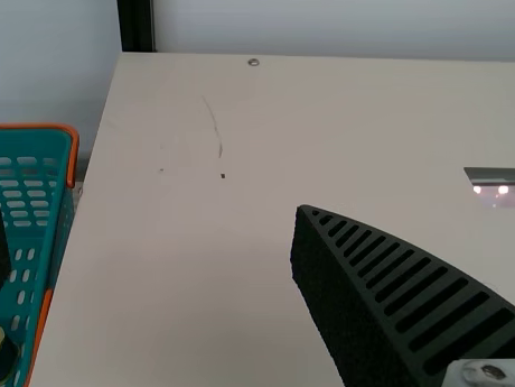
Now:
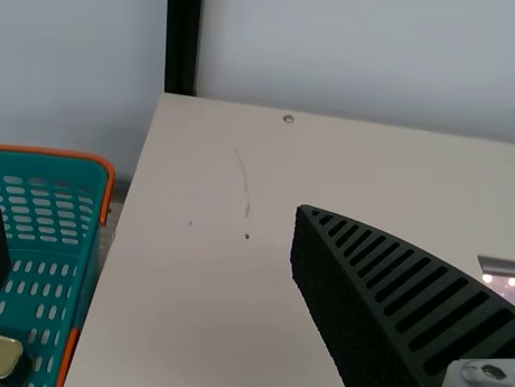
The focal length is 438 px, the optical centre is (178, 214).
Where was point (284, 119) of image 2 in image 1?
[251, 63]
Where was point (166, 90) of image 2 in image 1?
[123, 49]
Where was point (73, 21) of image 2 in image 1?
out of view
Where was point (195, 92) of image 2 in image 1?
[154, 47]
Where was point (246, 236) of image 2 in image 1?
[222, 175]
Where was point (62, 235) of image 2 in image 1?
[35, 217]
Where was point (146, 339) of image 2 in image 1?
[125, 289]
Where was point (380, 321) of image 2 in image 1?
on the gripper
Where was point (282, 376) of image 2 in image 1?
[276, 308]
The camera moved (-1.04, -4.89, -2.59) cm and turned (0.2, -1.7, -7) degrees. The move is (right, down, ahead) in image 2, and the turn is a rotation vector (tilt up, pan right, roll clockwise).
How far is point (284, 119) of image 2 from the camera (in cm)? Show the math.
Same point in image 1: (251, 63)
Lens distortion: small
Without the rotation = (251, 63) rotated by (-0.2, 1.7, 7) degrees = (282, 75)
Parallax in y = 75 - 119 = -44 px
Pixels from centre = 75 - 214 = -139 px
Depth = (focal length × move down - pixels from centre × move ahead) / parallax = (438 × (-4.89) - (-139) × (-2.59)) / (-44) = (-2141.82 - 360.01) / (-44) = -2501.83 / (-44) = 56.9 cm
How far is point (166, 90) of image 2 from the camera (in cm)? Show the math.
Same point in image 1: (123, 49)
Lens distortion: small
Without the rotation = (123, 49) rotated by (-0.2, 1.7, 7) degrees = (157, 47)
Parallax in y = 47 - 90 = -43 px
Pixels from centre = 47 - 214 = -167 px
Depth = (focal length × move down - pixels from centre × move ahead) / parallax = (438 × (-4.89) - (-167) × (-2.59)) / (-43) = (-2141.82 - 432.53) / (-43) = -2574.35 / (-43) = 59.9 cm
